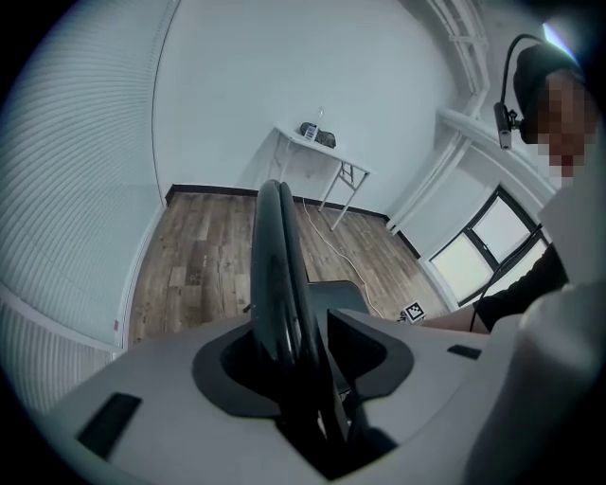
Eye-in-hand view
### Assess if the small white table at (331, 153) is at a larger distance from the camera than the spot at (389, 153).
No

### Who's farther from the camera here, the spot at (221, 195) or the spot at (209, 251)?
The spot at (221, 195)

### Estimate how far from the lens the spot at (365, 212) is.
88.8 in

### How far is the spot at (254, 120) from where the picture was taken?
36.9 in

